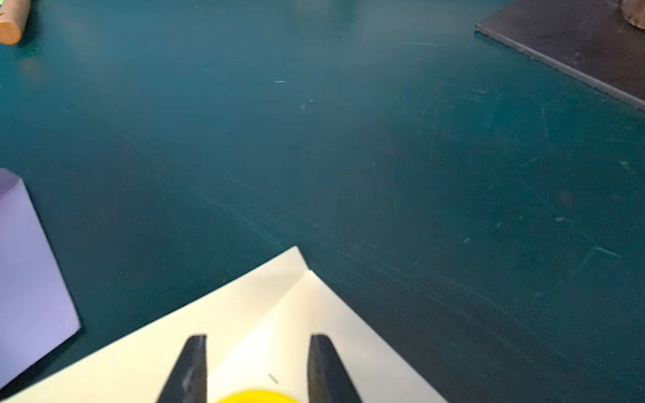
1. the surface at (93,182) further than 0.13 m from cam
(1) Yes
(2) No
1
2. In this photo, does the surface at (95,320) lie less than 0.4 m from the point the shot was taken from?
(1) No
(2) Yes
2
3. Looking at this photo, is the surface at (612,96) farther from the camera than the surface at (480,251)?
(1) Yes
(2) No
1
4. If I'm looking through this camera, how far away is the surface at (445,379)?
(1) 0.33 m
(2) 0.48 m
(3) 0.16 m
(4) 0.23 m
3
